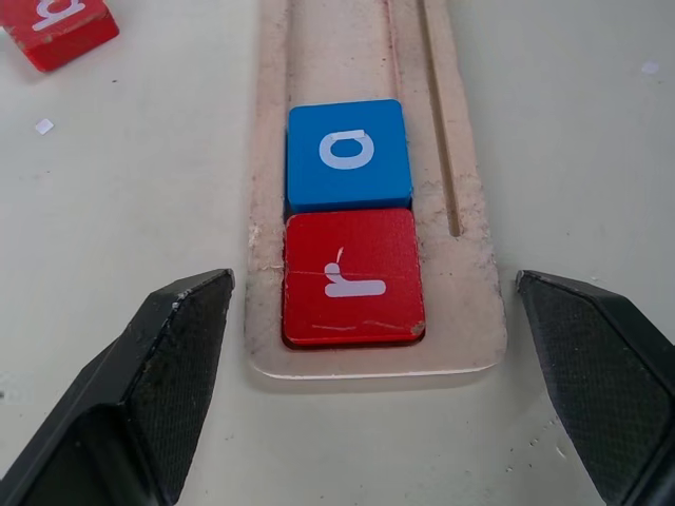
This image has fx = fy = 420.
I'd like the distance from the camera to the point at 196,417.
8.0 centimetres

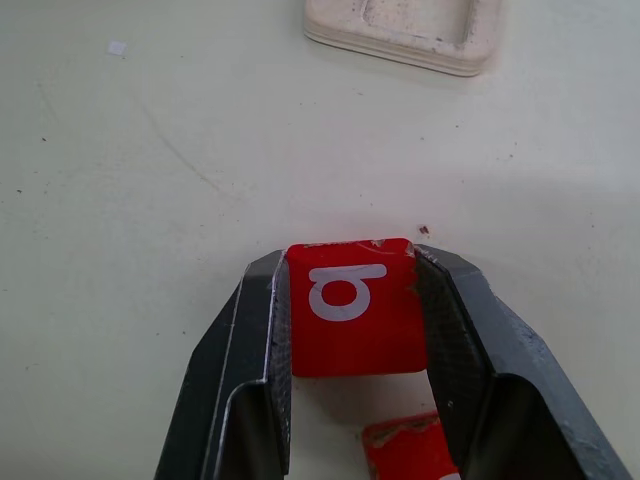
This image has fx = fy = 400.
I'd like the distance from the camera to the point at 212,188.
11.4 centimetres

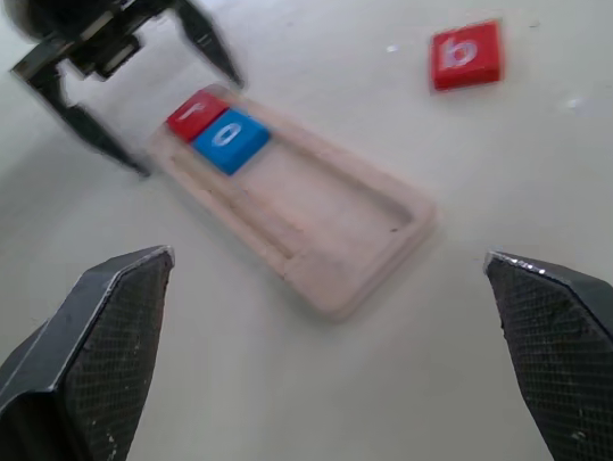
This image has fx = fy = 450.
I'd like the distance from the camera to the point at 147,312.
8.3 centimetres

